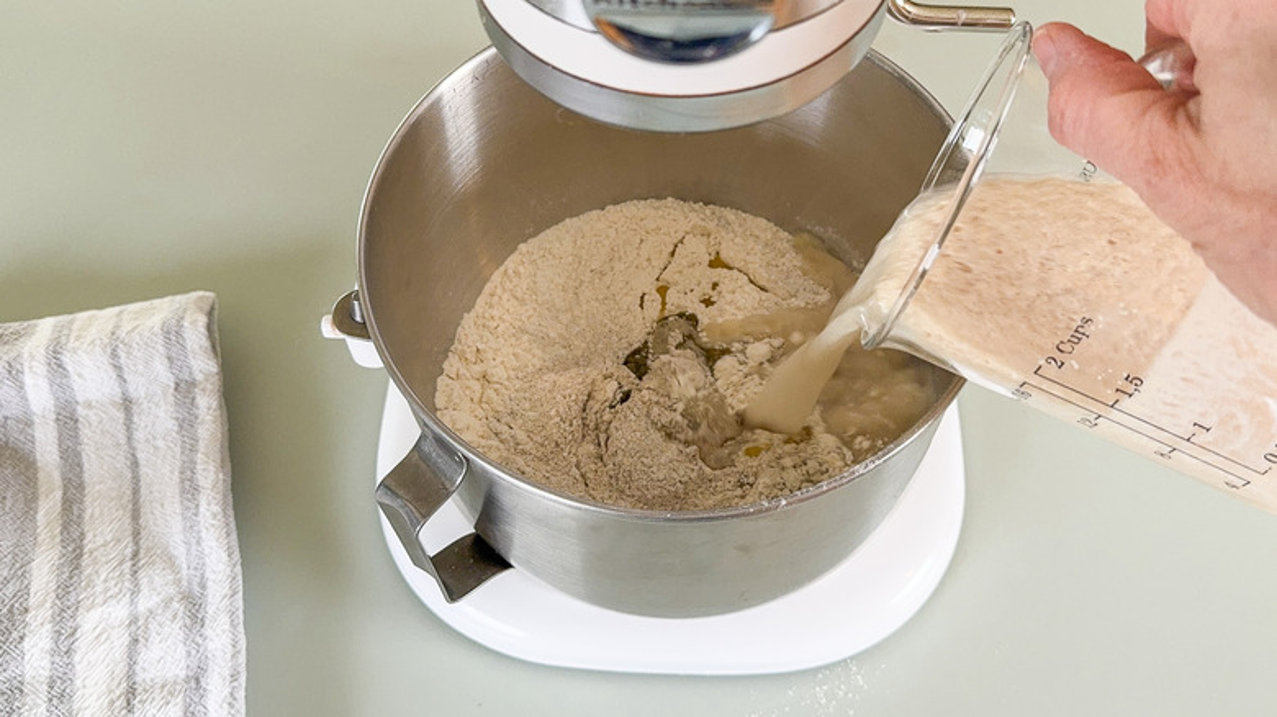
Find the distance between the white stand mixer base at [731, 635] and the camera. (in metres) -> approx. 0.657 metres
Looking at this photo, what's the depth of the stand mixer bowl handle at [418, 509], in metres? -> approx. 0.585 metres
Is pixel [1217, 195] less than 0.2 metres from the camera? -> no
